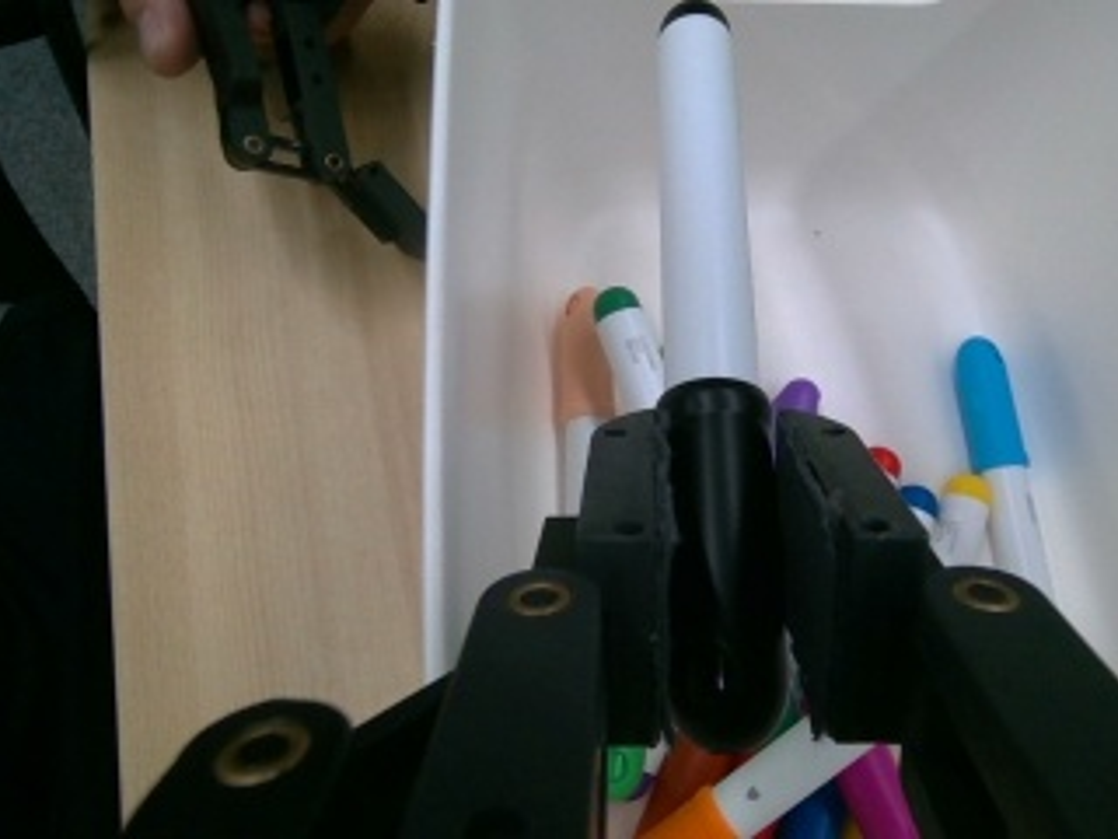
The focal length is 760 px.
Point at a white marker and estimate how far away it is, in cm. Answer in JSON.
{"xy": [710, 344], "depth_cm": 10.3}
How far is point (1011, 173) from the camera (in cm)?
24.6
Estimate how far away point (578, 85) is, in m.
0.221
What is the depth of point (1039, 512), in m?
0.243
